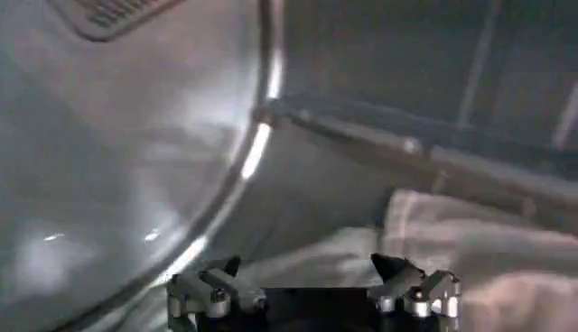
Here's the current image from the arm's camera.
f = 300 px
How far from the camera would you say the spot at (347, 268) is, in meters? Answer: 0.270 m
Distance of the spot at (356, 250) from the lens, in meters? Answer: 0.276 m
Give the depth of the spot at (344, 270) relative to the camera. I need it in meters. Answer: 0.271 m
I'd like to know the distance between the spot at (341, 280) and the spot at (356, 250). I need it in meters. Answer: 0.030 m
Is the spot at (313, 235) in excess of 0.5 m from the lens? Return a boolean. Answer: false
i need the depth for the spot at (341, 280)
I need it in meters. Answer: 0.266 m
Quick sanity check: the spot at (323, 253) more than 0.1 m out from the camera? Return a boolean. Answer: true
